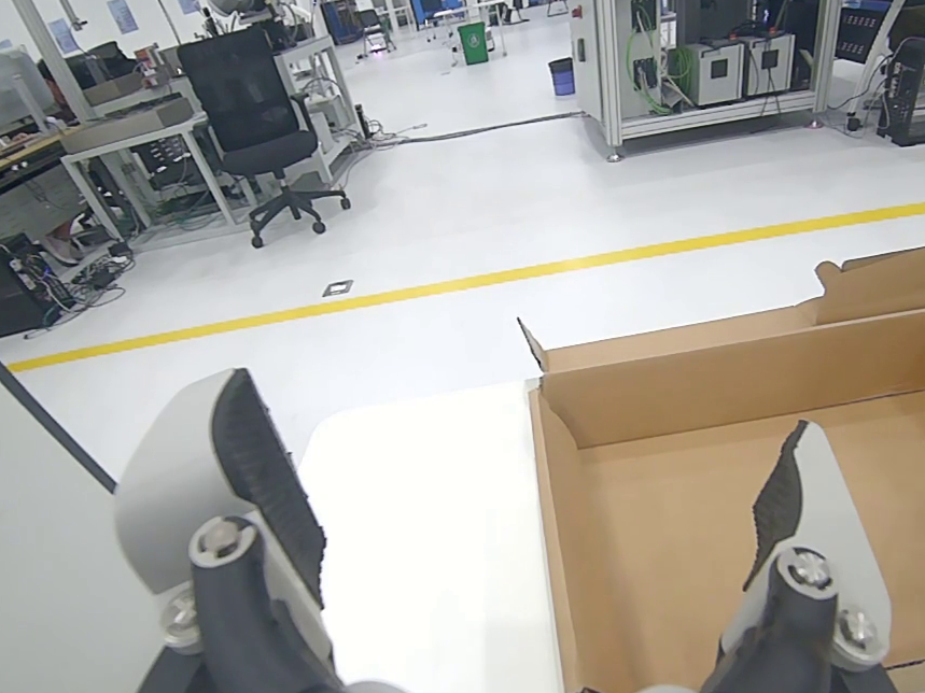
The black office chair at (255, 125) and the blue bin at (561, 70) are 247.4 centimetres apart.
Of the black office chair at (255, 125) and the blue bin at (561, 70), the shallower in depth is the black office chair.
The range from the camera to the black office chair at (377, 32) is 587.4 centimetres.
